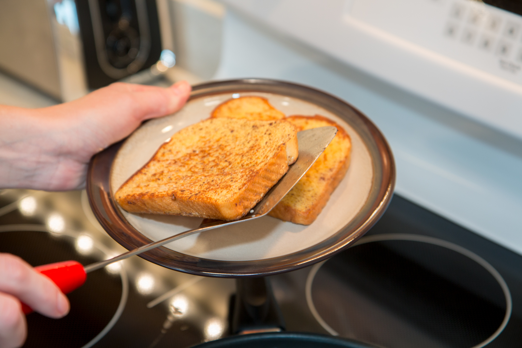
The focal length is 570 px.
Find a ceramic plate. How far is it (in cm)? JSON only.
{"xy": [262, 231], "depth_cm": 37.8}
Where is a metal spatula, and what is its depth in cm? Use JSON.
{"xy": [264, 207], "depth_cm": 37.0}
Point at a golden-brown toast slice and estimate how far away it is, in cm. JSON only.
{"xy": [213, 170], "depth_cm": 41.2}
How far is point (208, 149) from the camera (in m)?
0.437
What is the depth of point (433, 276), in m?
0.460
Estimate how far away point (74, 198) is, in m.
0.563
